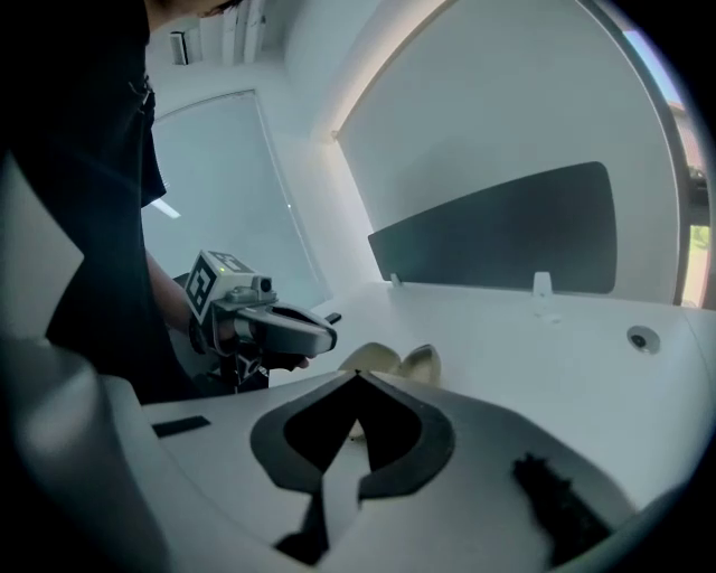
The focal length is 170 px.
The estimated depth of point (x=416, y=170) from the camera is 57.9 centimeters.
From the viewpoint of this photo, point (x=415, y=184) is 61.5 centimeters away.
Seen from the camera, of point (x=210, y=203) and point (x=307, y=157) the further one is point (x=307, y=157).
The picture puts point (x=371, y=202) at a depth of 89.7 centimeters.
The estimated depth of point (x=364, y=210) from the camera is 99.9 centimeters.
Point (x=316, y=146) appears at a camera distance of 87.5 centimeters.
